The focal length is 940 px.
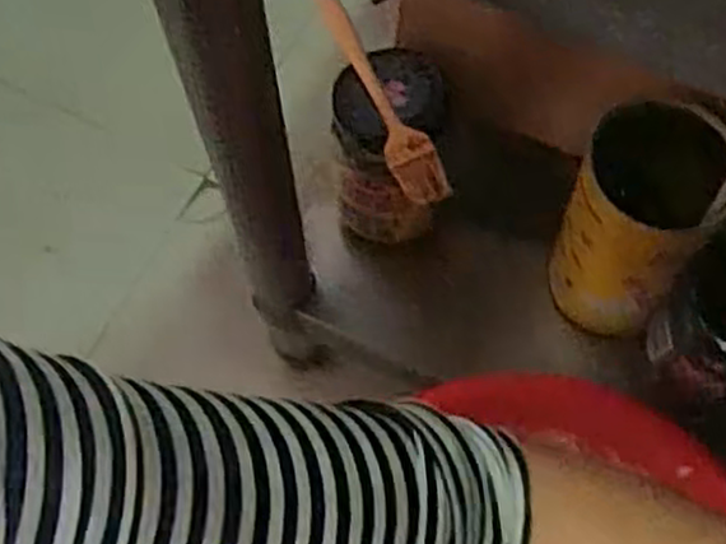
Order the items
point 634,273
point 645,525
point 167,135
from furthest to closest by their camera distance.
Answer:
point 167,135, point 634,273, point 645,525

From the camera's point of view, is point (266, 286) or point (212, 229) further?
point (212, 229)

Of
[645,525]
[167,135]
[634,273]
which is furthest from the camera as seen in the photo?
[167,135]

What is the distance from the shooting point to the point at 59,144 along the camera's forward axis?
1037 mm

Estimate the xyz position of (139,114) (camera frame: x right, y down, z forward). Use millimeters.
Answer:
(-232, -166, 991)

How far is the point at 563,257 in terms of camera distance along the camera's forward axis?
674mm

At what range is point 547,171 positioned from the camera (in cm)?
80.6

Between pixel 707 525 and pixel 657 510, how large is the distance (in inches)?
0.84

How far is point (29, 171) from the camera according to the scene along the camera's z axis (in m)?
1.05

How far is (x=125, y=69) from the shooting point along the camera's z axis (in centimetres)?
98.6

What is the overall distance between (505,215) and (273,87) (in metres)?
0.43

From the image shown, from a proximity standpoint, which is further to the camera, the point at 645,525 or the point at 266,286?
the point at 266,286

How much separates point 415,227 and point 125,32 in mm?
424

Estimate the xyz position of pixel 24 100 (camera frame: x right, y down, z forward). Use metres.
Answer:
(-0.361, -0.187, 1.030)

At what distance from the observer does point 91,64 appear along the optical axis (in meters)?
0.99

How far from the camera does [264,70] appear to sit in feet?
1.55

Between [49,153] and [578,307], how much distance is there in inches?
24.39

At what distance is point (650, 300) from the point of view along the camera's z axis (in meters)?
0.67

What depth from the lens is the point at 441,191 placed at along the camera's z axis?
602 millimetres

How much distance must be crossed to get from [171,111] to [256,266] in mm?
357

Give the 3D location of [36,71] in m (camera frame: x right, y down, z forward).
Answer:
(-0.347, -0.215, 1.019)

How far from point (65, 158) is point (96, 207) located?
0.203 ft
